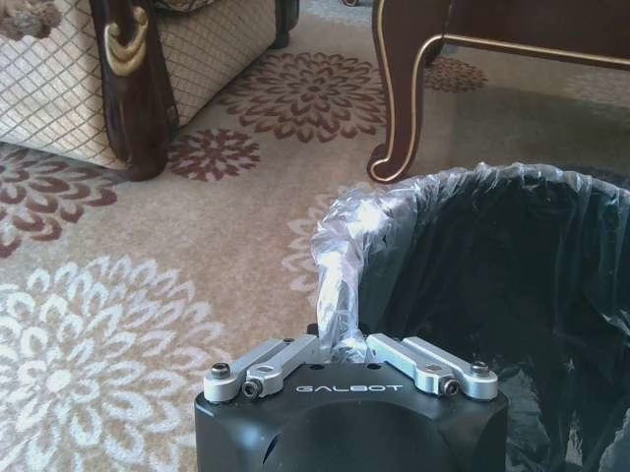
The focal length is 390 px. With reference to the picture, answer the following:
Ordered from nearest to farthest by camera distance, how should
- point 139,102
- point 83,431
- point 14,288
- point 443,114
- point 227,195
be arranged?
point 83,431 → point 14,288 → point 139,102 → point 227,195 → point 443,114

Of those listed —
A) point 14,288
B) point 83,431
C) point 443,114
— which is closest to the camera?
point 83,431

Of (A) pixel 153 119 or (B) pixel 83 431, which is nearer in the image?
(B) pixel 83 431

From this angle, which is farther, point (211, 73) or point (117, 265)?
point (211, 73)

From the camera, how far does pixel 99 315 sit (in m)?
0.61

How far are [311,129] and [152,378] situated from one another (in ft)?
2.37

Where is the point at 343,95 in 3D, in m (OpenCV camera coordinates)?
(0.076, -0.442, 1.167)

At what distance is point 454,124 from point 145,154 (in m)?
0.80

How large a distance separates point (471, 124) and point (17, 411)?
1148 millimetres

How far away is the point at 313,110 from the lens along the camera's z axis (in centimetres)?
109.6

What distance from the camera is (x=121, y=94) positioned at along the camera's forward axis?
0.69m

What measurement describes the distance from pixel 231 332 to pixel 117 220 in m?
0.35

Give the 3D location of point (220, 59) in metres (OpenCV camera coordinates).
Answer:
(-0.254, -0.476, 1.003)

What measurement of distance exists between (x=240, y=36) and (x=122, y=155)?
1.784 ft

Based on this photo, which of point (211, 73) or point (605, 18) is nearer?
point (605, 18)

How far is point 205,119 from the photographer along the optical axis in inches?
40.86

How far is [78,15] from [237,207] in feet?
1.33

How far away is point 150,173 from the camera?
84.1 cm

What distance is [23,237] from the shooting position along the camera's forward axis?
711 mm

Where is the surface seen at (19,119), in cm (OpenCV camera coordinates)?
(-56.9, -23.5, 73.2)

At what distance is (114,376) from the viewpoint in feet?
1.77

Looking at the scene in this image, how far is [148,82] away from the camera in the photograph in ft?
2.41

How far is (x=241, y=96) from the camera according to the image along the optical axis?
113.7 cm
